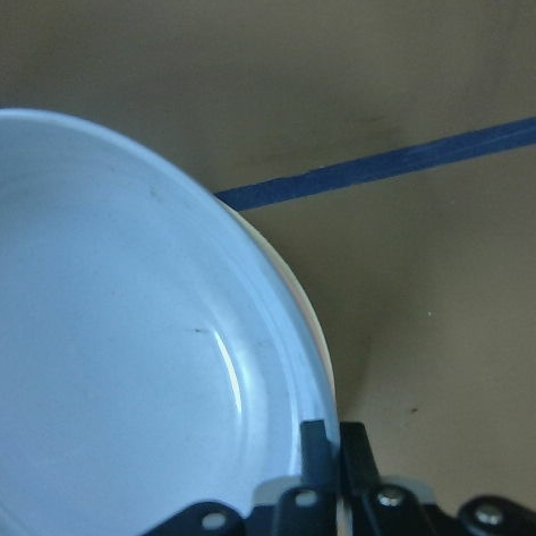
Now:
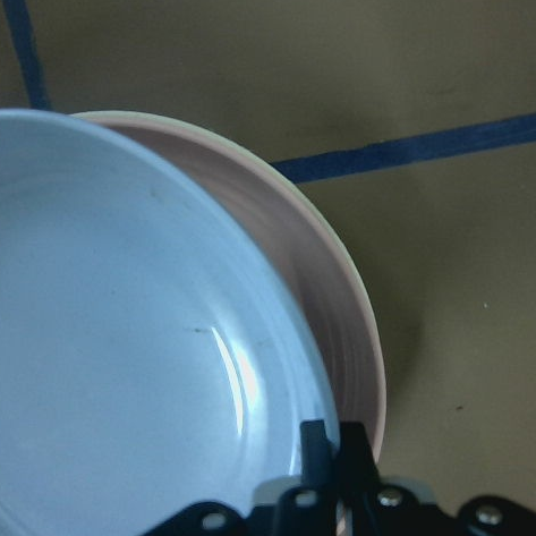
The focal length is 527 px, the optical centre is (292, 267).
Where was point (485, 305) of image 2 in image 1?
[429, 313]
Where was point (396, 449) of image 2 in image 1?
hidden
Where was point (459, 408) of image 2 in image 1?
[414, 410]
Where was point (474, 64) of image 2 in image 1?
[399, 92]
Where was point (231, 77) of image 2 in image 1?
[179, 115]
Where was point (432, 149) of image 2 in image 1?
[368, 171]
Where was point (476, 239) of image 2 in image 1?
[415, 252]
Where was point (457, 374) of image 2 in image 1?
[409, 379]
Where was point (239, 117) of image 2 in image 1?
[189, 151]
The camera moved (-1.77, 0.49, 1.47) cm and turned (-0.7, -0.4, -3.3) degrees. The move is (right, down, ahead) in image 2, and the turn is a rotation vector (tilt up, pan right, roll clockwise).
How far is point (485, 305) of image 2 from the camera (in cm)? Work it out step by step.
In image 1: (429, 313)
Lens distortion: small
Without the rotation = (429, 313) rotated by (0.7, 0.4, 3.3) degrees = (430, 315)
Parallax in x = 430 − 485 = -55 px
Pixels from centre = 430 − 292 = 138 px
Depth = (focal length × move right − pixels from centre × move ahead) ÷ parallax = (527 × (-1.77) − 138 × 1.47) ÷ (-55) = (-932.79 − 202.86) ÷ (-55) = -1135.65 ÷ (-55) = 20.6 cm
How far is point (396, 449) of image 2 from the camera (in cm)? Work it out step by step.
In image 1: hidden, so can't triangulate
Estimated depth ≈ 22.9 cm
